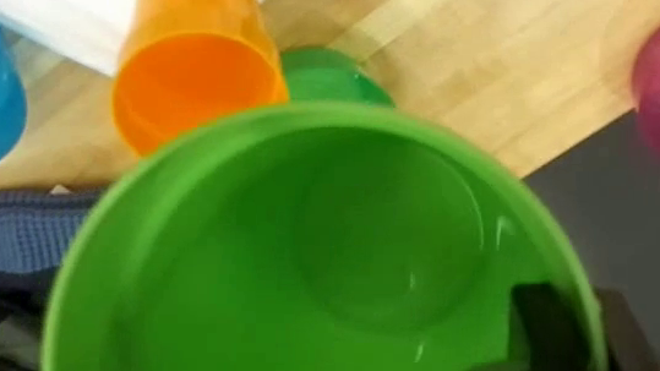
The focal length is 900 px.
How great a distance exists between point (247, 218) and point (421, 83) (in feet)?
1.436

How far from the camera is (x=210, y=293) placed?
215mm

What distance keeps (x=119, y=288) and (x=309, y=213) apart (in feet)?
0.205

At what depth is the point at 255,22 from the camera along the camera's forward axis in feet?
1.592

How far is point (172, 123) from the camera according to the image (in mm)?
507

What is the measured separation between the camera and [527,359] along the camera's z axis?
0.457ft

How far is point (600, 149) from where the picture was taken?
195.3 cm

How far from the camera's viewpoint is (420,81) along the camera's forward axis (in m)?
0.645

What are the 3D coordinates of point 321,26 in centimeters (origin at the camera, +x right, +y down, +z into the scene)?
(-0.5, -10.5, 60.9)

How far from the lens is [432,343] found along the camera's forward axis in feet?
0.771

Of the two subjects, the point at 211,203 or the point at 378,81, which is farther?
the point at 378,81

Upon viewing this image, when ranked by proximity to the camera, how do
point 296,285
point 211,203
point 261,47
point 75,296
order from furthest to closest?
point 261,47 > point 296,285 > point 211,203 > point 75,296

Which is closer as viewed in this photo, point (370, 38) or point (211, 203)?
point (211, 203)

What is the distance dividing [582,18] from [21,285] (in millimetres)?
440

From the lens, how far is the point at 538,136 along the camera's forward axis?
2.260 feet

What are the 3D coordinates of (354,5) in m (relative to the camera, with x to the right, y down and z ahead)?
(0.017, -0.118, 0.603)

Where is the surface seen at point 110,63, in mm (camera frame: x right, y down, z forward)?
(-139, -77, 599)

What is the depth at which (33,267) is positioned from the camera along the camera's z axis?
645 mm

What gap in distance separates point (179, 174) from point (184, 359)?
50 mm

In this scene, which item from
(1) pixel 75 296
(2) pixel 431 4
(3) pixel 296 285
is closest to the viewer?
(1) pixel 75 296

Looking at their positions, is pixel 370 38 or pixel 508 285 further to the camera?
pixel 370 38

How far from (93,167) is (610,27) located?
1.248 ft
